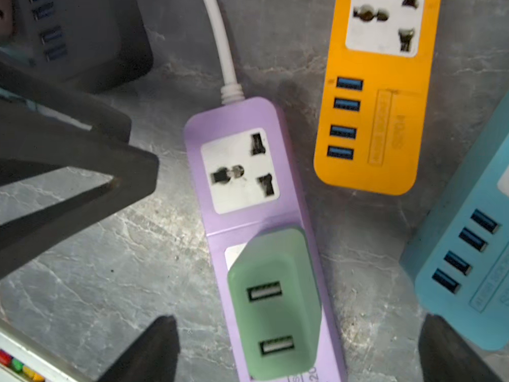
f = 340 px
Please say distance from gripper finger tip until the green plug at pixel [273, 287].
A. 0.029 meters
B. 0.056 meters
A
